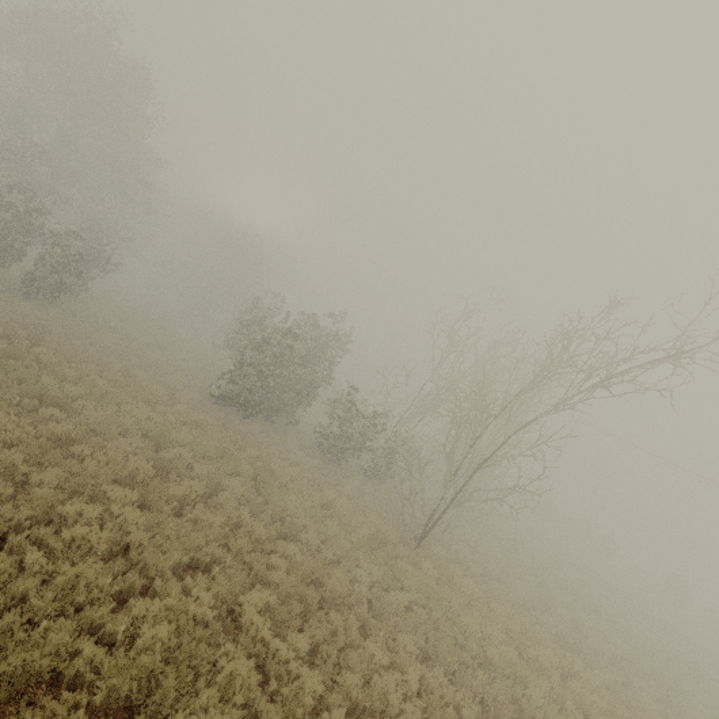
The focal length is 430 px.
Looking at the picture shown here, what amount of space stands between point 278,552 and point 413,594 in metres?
4.19

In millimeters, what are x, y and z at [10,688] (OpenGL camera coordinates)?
(-3582, -3380, -4326)

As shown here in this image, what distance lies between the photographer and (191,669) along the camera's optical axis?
5.85 meters

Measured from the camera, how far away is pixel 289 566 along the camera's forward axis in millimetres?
9739

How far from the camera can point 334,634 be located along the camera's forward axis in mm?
8284

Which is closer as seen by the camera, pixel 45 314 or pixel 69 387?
pixel 69 387

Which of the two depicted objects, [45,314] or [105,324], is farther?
[105,324]

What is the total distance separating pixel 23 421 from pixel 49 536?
13.7ft

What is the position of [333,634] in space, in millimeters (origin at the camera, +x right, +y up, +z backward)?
(-520, -5381, -8299)

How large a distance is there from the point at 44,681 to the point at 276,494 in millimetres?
7428

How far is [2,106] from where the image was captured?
28.0 metres

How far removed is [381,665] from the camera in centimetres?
817

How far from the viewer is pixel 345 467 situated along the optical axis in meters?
22.0

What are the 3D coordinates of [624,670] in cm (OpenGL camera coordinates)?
(903, -1064, -1448)

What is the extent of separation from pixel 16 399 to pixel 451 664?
37.5ft

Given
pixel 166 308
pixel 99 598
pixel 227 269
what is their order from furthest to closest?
1. pixel 166 308
2. pixel 227 269
3. pixel 99 598

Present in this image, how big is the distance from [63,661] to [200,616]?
162 centimetres

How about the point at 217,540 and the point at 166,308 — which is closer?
the point at 217,540

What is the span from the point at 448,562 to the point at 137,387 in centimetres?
1260

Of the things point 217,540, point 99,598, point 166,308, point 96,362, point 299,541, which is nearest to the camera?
point 99,598

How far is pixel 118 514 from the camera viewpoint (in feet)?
25.9

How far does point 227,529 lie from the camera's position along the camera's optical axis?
954 centimetres
